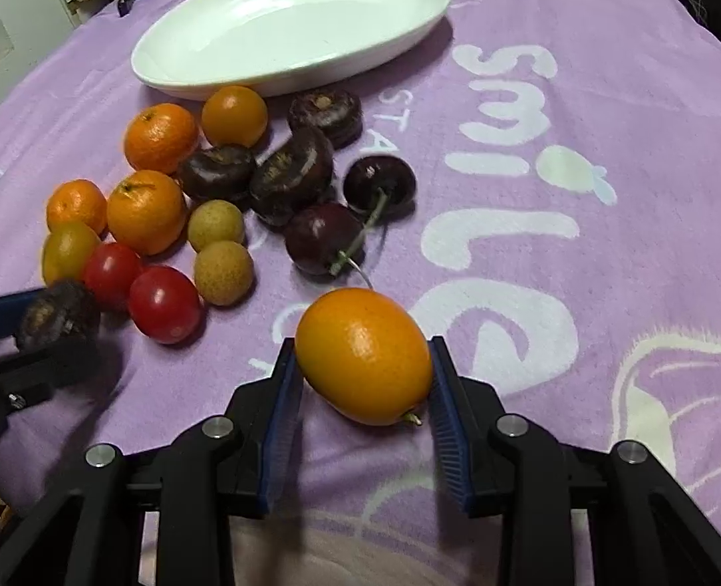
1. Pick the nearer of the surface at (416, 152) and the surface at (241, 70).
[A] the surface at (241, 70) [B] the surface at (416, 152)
[B]
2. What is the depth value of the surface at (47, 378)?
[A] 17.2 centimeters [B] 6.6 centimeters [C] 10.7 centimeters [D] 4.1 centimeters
[C]
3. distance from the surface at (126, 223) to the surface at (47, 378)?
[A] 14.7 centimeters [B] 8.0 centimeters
[B]
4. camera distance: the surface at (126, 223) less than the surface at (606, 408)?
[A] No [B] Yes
[A]
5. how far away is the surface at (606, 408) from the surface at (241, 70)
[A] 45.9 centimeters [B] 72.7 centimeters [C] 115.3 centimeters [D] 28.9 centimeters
[D]
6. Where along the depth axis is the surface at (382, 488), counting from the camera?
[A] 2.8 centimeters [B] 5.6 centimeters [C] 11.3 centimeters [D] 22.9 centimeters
[C]
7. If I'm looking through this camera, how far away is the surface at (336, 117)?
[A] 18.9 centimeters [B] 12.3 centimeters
[A]
